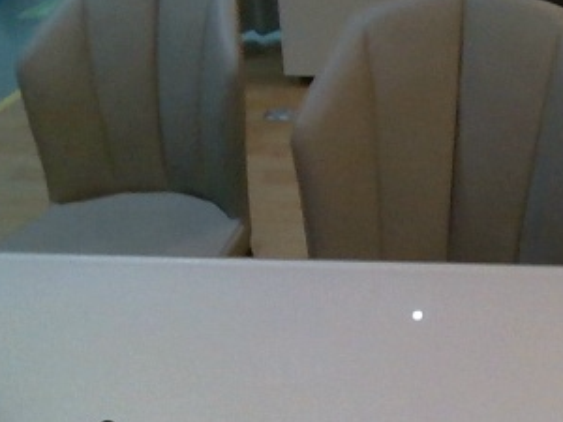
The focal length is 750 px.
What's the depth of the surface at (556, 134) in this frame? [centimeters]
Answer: The depth is 99.0 cm.
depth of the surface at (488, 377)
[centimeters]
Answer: Approximately 64.3 cm.
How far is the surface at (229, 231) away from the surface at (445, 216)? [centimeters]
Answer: Straight line: 54.1 cm.
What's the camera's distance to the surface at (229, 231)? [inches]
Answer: 58.8 in from the camera.
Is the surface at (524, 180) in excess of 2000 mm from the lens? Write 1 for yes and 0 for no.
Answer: 0
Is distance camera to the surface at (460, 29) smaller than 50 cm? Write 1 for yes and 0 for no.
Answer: 0
